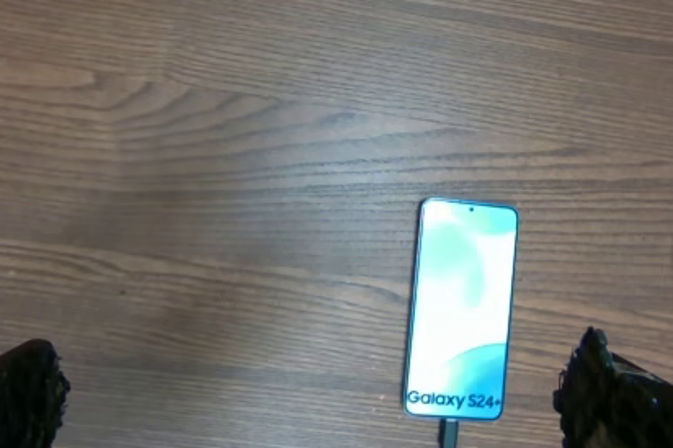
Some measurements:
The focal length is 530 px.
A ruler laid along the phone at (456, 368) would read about 6.2 inches.
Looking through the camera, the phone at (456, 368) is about 15.2 inches away.
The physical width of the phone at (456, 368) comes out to 2.9 inches.
